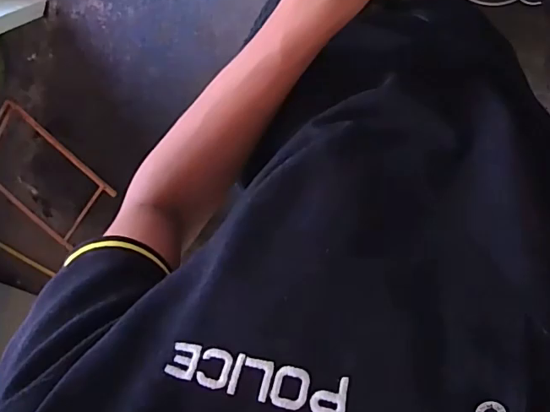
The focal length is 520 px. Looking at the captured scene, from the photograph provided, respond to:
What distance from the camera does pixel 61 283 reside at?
30.9 cm

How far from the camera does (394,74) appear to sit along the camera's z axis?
38.8 centimetres

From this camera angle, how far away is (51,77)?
1.578 m

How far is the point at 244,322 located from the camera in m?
0.236
